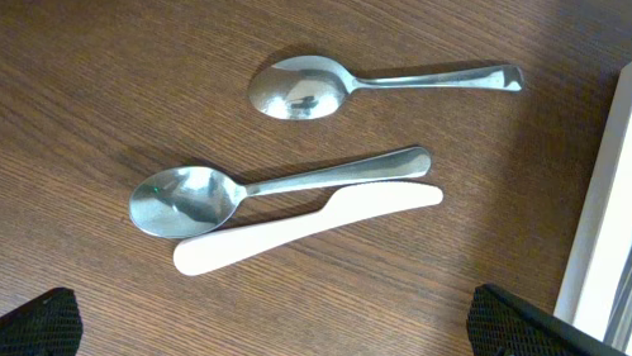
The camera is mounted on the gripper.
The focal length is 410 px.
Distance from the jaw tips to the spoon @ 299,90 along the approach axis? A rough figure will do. ~19 centimeters
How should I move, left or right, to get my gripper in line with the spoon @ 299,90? Right
